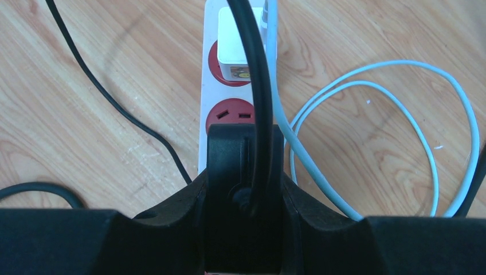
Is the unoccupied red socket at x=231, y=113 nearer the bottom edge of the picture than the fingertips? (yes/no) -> No.
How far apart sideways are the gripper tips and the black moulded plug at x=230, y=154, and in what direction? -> Left 6 millimetres.
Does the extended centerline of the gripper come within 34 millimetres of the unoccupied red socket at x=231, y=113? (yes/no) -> Yes.
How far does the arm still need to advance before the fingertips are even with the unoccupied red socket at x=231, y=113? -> Approximately 35 millimetres.
